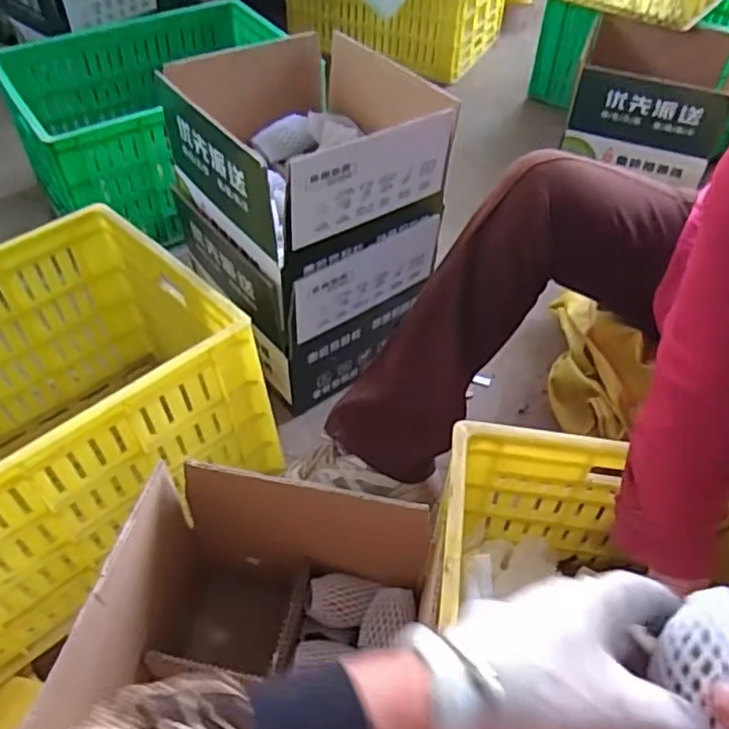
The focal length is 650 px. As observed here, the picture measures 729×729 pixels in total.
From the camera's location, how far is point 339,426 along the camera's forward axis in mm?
768

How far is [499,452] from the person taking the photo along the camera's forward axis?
62.2 centimetres

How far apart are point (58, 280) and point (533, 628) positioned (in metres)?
0.790

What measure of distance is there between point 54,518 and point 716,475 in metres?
0.600

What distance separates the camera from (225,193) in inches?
29.59

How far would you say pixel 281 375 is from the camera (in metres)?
0.914

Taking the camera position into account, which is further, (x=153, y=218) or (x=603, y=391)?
(x=153, y=218)

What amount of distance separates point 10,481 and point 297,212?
0.377 m

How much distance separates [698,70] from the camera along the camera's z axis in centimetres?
125.3

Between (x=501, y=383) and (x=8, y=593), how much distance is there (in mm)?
688

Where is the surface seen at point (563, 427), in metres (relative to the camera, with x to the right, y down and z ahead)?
(0.288, 0.091, 0.940)

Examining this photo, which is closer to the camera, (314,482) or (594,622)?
(594,622)

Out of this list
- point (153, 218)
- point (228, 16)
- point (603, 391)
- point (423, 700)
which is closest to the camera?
point (423, 700)

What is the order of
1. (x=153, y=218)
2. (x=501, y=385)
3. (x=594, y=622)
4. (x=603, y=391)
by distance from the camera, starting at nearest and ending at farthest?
(x=594, y=622), (x=603, y=391), (x=501, y=385), (x=153, y=218)

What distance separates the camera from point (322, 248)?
2.503 feet

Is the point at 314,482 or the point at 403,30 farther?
the point at 403,30

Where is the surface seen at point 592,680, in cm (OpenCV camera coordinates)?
(8.8, 12.2, 25.1)

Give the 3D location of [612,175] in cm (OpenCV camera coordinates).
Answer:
(26.4, -20.1, 69.3)

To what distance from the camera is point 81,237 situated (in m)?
0.846

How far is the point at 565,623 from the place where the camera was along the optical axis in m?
0.270

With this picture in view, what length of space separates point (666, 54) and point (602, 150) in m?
0.264

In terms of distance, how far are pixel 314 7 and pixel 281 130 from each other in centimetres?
95.8

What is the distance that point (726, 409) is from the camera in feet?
1.766
